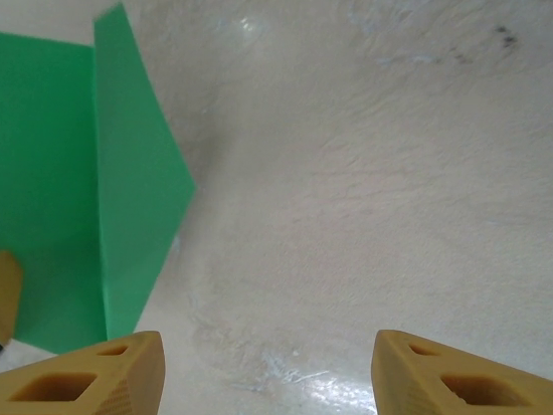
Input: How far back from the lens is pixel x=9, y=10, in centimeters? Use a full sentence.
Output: Looking through the camera, pixel x=9, y=10 is about 39.7 centimetres away.
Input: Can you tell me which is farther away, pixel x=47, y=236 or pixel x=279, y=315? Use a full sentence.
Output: Seen from the camera, of pixel x=47, y=236 and pixel x=279, y=315 the further one is pixel x=279, y=315.
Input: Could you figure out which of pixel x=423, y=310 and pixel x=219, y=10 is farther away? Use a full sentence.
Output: Between pixel x=423, y=310 and pixel x=219, y=10, the object deeper in the scene is pixel x=219, y=10.
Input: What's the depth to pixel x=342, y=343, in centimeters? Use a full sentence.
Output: The depth of pixel x=342, y=343 is 20.2 centimetres.
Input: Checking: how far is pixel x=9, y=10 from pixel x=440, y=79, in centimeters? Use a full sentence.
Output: The 3D distance between pixel x=9, y=10 and pixel x=440, y=79 comes to 44.0 centimetres.
